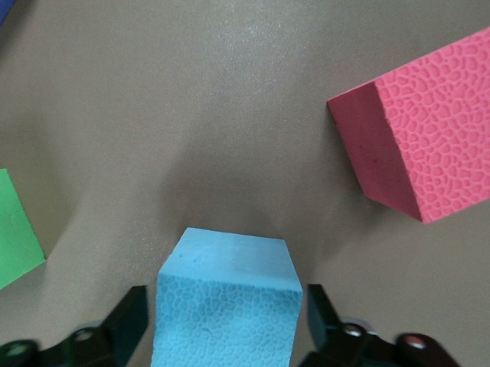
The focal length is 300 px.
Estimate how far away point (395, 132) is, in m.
0.109
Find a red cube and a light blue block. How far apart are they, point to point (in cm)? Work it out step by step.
Red cube: at (416, 146), depth ~ 10.9 cm
Light blue block: at (227, 306), depth ~ 11.5 cm
Offset in the image plane ~ 9.4 cm
Depth offset = 11.5 - 10.9 = 0.6 cm
Total distance = sqrt(offset in the image plane**2 + depth offset**2) = sqrt(9.4**2 + 0.6**2) = 9.4 cm
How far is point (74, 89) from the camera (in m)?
0.164
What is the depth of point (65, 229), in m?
0.177
